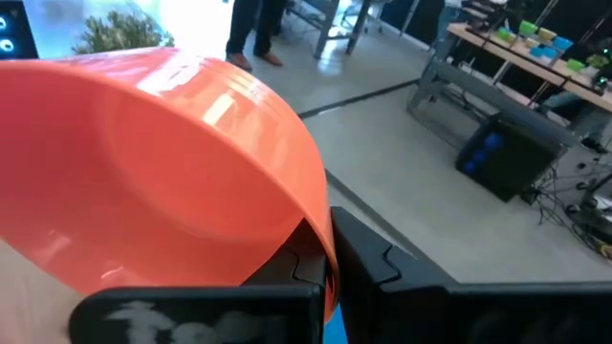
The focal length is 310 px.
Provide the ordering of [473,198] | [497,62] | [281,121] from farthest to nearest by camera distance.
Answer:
[497,62] > [473,198] > [281,121]

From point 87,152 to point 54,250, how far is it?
0.136 ft

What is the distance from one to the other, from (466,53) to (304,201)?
3.215 metres

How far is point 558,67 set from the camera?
238.9 cm

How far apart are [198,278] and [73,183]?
6.5 cm

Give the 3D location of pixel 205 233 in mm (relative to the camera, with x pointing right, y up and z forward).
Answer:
(-47, -30, 148)

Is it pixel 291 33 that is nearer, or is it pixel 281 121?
pixel 281 121

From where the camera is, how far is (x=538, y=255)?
2.122 m

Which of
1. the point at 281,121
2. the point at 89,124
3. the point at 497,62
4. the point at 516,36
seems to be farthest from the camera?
the point at 497,62

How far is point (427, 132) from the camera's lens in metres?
2.956

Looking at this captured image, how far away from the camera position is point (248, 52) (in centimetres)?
319.1

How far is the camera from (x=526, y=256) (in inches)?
81.90

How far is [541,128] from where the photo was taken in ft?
7.736

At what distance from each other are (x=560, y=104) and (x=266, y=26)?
2.616 m

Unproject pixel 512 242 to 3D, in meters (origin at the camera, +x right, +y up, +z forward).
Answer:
(1.444, -0.499, 2.146)

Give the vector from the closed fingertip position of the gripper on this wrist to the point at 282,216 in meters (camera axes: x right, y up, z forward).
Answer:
(-0.020, -0.001, 0.025)

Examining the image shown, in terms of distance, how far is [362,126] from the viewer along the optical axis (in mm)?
2708

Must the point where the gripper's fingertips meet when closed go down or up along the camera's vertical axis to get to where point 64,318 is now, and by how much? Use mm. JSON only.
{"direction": "down", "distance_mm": 155}

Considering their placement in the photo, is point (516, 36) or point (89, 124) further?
point (516, 36)

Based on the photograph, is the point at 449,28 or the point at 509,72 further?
the point at 509,72

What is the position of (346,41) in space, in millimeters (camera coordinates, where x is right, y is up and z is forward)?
(560, 1717, 4129)

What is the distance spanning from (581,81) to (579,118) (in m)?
0.271

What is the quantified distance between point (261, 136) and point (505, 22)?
3469 millimetres

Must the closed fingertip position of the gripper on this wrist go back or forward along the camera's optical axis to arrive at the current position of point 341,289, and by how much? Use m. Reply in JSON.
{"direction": "back", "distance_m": 0.023}

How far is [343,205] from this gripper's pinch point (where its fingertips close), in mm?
1865

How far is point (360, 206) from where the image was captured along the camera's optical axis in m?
1.980

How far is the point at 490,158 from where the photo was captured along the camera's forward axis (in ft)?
7.994
